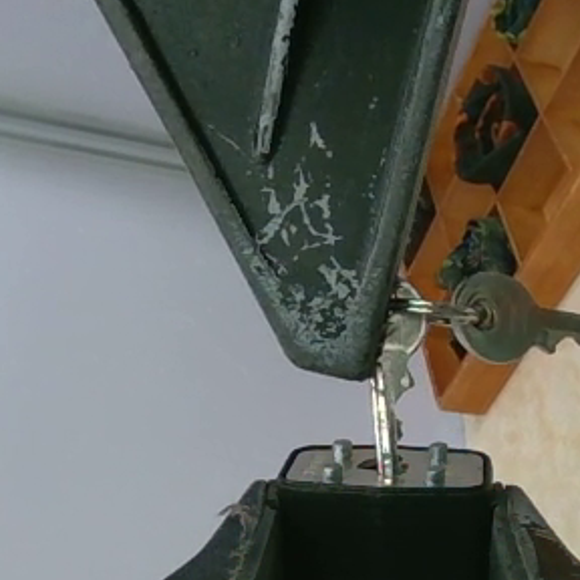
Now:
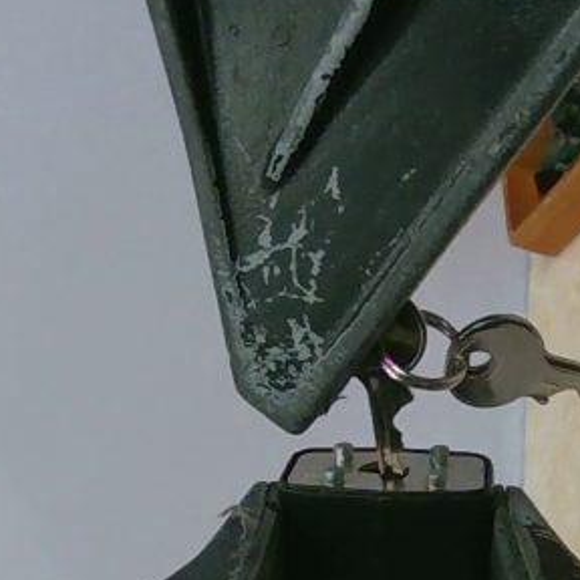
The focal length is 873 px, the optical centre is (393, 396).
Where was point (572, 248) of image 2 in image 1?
[497, 404]
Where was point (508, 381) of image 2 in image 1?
moved
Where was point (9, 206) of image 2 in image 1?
out of view
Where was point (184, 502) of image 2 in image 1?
out of view
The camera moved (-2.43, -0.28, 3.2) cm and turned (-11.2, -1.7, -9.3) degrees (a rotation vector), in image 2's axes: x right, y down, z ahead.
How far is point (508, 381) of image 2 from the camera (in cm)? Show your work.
In image 1: it moved, so can't triangulate
Estimated depth ≈ 13.1 cm
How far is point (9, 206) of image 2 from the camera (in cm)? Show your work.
In image 1: out of view, so can't triangulate
Estimated depth ≈ 66.2 cm
